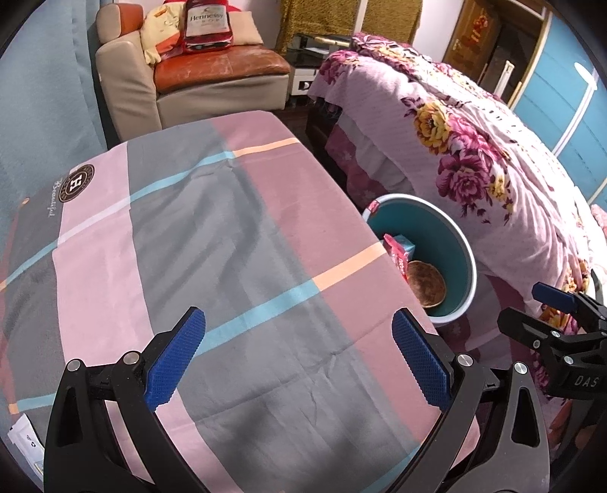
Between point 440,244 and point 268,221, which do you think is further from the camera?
point 440,244

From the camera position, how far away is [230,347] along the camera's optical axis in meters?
0.179

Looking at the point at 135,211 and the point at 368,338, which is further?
the point at 135,211

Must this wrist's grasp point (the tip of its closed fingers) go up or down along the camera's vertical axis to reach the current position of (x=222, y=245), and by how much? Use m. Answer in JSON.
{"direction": "up", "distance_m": 0.036}

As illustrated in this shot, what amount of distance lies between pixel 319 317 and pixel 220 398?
0.114 metres

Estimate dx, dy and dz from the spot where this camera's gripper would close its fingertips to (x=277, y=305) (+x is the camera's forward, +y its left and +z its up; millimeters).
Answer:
(73, 17, -17)

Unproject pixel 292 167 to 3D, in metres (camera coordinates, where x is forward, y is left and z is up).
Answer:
(0.301, 0.006, 0.108)

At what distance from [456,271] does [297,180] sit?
1.100 feet

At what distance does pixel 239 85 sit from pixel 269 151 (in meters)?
0.847

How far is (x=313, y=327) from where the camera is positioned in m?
0.198

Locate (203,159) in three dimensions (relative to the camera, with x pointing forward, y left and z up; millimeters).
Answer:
(285, 129, 121)

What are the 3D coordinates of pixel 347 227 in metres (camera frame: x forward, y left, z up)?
(0.261, -0.057, 0.023)

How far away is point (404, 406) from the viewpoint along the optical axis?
165mm

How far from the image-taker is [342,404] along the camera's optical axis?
16.4 cm

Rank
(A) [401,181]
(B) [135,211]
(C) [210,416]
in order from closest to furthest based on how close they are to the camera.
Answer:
(C) [210,416], (B) [135,211], (A) [401,181]

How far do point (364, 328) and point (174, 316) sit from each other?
175 mm

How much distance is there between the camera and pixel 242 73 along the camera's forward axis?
81.9 cm

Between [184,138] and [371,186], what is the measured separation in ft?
1.695

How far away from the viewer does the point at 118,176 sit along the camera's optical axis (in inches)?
10.13

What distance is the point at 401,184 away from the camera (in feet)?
1.777

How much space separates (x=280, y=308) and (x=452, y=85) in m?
0.961

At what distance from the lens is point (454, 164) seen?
1.230 feet

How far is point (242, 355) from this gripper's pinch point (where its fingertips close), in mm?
86

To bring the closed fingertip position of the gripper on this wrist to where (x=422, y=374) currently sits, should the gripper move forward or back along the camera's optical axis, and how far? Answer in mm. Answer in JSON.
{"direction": "back", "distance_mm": 56}

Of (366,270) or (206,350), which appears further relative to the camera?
(366,270)

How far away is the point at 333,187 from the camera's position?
291mm

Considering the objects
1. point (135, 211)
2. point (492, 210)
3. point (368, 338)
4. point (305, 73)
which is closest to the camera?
point (368, 338)
